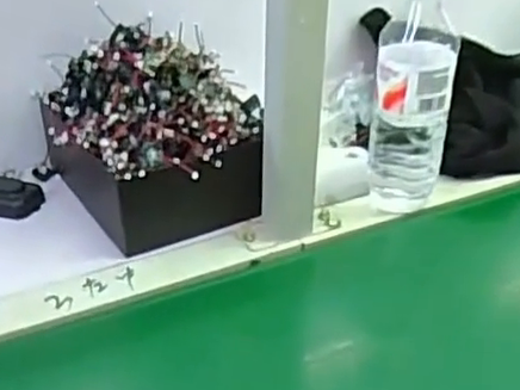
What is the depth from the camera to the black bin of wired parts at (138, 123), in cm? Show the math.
Opposite edges: (148, 17), (148, 251)
Physical span across the line of sight ≈ 23.8 cm
Span in pixels = 251 − 17 = 234 px
Focal length ≈ 740 px
Distance from the camera = focal length × physical span ÷ span in pixels = 740 × 23.8 ÷ 234 = 75.3 cm
